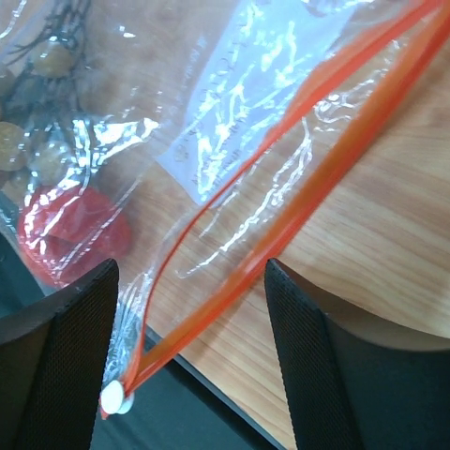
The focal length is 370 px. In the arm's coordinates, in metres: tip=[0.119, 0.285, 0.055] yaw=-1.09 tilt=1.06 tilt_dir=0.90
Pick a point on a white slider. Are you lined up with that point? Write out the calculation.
White slider: pixel (116, 398)
Spot straight below the gripper: (242, 267)
Offset right in the picture ≈ -0.051 m
Offset up in the picture ≈ -0.066 m
Picture right, in the arm's axes = (cos(yaw), sin(yaw)) = (cos(-1.09), sin(-1.09)) = (0.462, -0.887)
Picture up, in the arm's axes = (-sin(yaw), cos(yaw)) = (0.887, 0.462)
Move = offset right × picture right + offset up × picture up = -0.051 × (0.462, -0.887) + (-0.066) × (0.887, 0.462) = (-0.082, 0.015) m
Target = tip + move = (0.119, 0.285) + (-0.082, 0.015) = (0.037, 0.300) m
Length of the move = √((-0.082)² + 0.015²) = 0.083 m
Lined up (within 0.02 m)? 0.083 ≥ 0.02, so no
